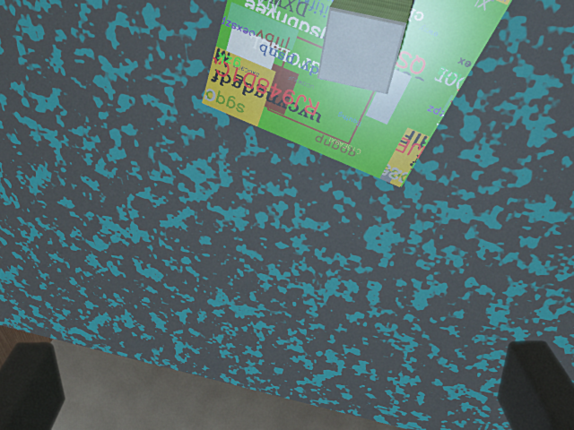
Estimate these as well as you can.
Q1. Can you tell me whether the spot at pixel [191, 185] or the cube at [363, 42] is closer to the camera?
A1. cube at [363, 42]

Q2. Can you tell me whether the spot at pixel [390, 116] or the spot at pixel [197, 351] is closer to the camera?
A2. spot at pixel [390, 116]

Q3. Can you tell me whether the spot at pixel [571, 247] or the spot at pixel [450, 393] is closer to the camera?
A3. spot at pixel [571, 247]

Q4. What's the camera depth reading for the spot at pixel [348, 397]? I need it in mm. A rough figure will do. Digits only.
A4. 493

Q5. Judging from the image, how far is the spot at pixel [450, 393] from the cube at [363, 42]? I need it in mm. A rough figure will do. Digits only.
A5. 310

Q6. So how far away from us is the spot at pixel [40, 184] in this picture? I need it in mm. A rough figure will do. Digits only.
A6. 432

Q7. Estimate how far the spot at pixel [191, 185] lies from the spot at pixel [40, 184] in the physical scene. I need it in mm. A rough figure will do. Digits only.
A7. 128

